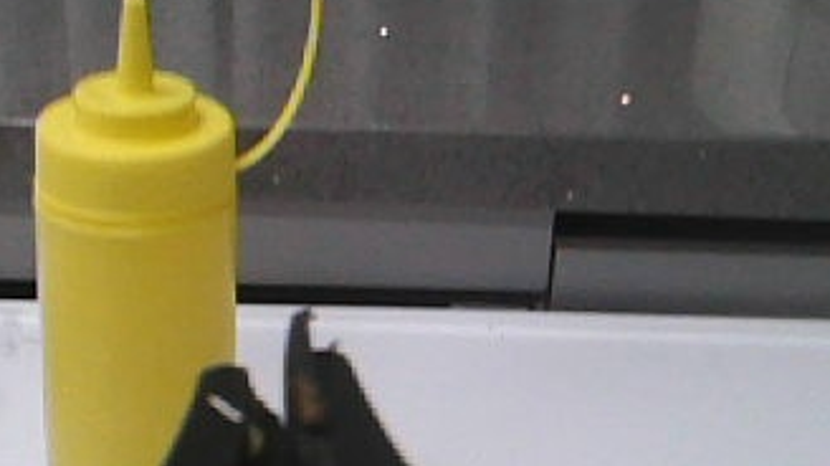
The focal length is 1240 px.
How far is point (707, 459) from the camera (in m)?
0.497
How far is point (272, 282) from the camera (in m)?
0.620
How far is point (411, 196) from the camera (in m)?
0.585
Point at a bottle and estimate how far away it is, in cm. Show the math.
Location: (137, 163)
Edge pixels: (37, 207), (237, 263)
Size in the image = sqrt((237 - 37)^2 + (263 - 207)^2) = 208 px
Real size ≈ 6.4 cm
Depth = focal length * real size / size in the image = 1240 * 6.4 / 208 = 38.2 cm
